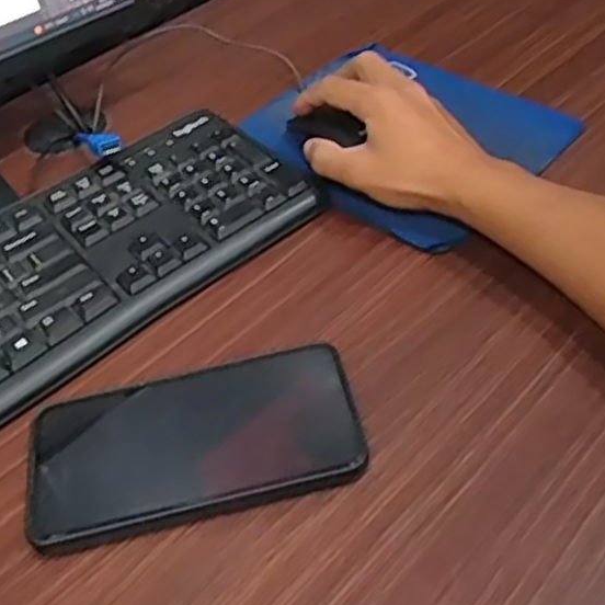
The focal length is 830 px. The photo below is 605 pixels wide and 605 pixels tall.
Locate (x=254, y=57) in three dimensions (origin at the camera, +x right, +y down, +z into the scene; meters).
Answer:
(-0.039, -0.199, 0.654)

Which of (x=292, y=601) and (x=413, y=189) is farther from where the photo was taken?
(x=413, y=189)

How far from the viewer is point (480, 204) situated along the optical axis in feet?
1.556

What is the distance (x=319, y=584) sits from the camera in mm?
380

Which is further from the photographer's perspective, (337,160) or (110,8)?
(110,8)

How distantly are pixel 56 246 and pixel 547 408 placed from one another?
12.06 inches

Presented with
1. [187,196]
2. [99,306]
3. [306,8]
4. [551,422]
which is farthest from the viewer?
[306,8]

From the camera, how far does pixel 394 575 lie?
1.247ft

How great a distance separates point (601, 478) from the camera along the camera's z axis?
0.405 m

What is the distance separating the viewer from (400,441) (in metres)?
0.425

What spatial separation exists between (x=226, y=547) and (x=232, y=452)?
44 mm

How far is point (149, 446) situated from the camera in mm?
429

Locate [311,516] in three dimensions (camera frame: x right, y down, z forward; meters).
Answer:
(0.004, 0.097, 0.405)

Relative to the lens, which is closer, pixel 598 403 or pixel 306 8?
pixel 598 403

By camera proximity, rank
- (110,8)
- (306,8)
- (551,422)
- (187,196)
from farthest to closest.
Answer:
(306,8) → (110,8) → (187,196) → (551,422)

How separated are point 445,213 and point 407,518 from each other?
19.0cm

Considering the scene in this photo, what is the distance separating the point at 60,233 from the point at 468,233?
0.846 feet

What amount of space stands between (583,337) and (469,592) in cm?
15.3

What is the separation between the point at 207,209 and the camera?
20.94 inches

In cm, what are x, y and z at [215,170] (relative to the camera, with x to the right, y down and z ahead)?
(-5.9, -9.0, 55.8)

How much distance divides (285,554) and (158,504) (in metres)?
0.065

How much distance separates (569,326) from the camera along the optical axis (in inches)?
18.12

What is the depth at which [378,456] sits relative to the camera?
0.419m
